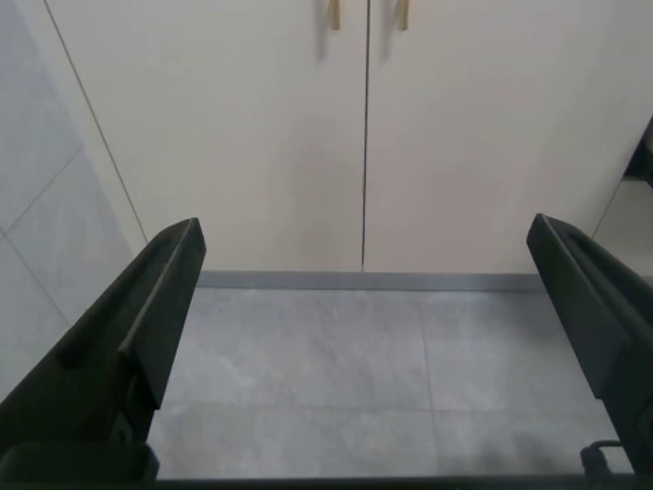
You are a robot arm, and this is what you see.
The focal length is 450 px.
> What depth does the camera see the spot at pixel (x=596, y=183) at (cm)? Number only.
70.3
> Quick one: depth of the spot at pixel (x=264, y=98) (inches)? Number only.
25.1
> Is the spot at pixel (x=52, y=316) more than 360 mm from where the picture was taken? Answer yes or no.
Yes.
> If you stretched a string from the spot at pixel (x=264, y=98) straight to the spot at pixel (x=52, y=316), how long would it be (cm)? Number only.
44.0
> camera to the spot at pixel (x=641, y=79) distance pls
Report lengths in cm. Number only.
58.1
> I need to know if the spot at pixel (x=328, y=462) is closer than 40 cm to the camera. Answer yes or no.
No.
